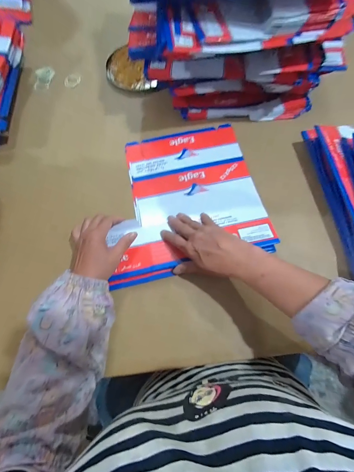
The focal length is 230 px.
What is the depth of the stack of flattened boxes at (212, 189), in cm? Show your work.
Edges: (109, 282), (279, 240)
Real size ≈ 34.4 cm
Apparent size = sqrt((279 - 109)^2 + (282 - 240)^2) = 175 px
Depth = focal length * real size / apparent size = 230 * 34.4 / 175 = 45.2 cm
